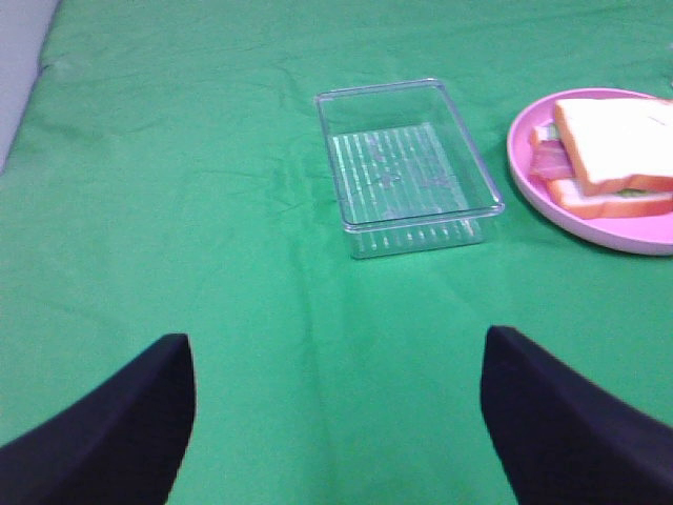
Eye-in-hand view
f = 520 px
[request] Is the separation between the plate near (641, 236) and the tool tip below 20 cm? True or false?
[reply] false
